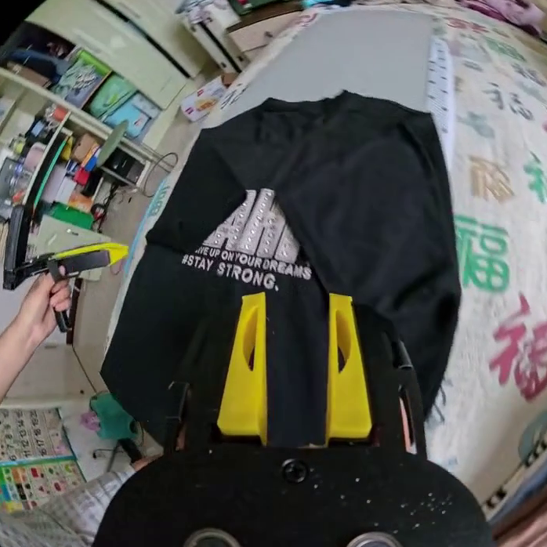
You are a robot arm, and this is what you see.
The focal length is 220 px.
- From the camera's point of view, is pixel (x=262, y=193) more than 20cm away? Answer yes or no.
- yes
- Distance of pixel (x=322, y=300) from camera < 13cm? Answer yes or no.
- no
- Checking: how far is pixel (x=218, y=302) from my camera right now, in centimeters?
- about 34.4cm
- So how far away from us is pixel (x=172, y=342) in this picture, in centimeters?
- about 37.8cm
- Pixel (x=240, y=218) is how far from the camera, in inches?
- about 14.5in
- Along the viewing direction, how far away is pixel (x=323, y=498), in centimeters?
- about 3.2cm
